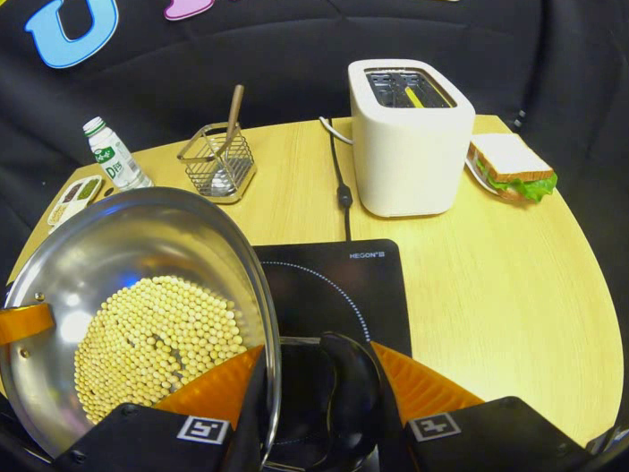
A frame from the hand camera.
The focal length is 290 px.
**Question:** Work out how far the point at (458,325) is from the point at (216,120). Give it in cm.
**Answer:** roughly 72.9 cm

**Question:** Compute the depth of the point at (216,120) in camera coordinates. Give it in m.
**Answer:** It's 0.666 m away.

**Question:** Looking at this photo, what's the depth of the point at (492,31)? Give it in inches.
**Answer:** Looks like 17.0 in.

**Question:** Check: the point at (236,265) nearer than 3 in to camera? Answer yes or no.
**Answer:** no

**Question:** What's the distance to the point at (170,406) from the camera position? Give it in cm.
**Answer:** Its depth is about 7.2 cm.

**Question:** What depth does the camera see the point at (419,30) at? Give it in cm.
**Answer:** Roughly 46.5 cm.

